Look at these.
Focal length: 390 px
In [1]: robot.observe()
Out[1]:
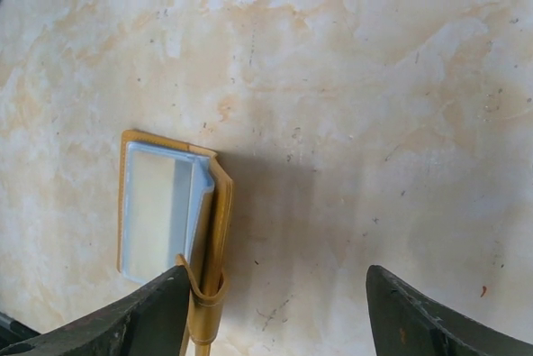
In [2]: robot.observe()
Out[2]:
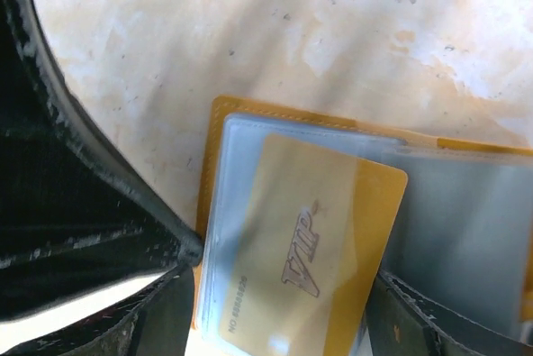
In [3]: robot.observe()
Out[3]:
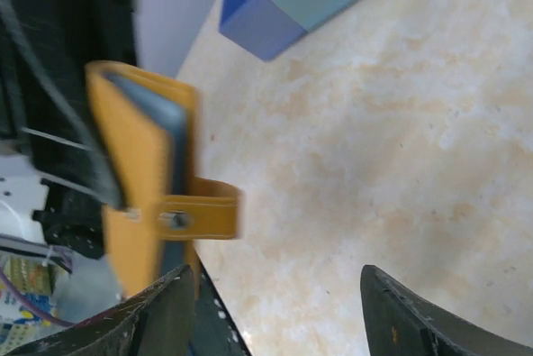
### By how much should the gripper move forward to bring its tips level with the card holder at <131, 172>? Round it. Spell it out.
four centimetres

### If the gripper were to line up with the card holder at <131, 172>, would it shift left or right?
left

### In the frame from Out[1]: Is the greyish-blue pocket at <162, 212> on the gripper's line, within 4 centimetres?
no

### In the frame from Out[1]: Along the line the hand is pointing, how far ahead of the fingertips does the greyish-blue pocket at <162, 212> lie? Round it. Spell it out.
eight centimetres

